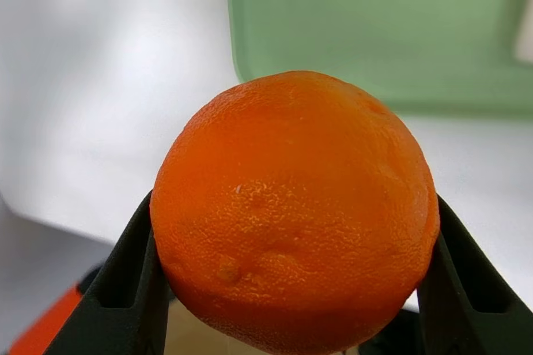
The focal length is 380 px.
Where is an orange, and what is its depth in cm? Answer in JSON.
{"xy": [293, 213], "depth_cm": 6.9}
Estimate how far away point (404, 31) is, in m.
0.201
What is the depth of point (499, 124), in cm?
19.7
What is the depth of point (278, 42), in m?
0.239
